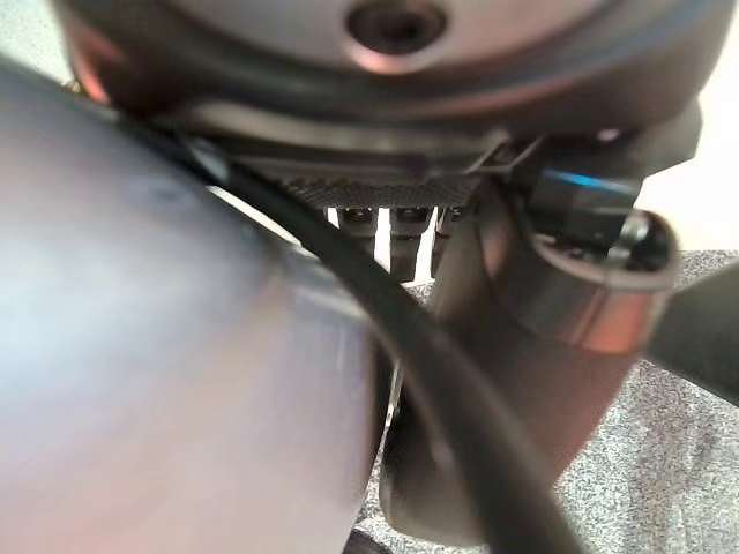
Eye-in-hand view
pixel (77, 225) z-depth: 5 cm.
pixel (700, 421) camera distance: 49 cm.
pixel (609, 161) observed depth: 6 cm.
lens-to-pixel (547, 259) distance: 5 cm.
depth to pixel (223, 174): 6 cm.
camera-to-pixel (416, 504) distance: 8 cm.
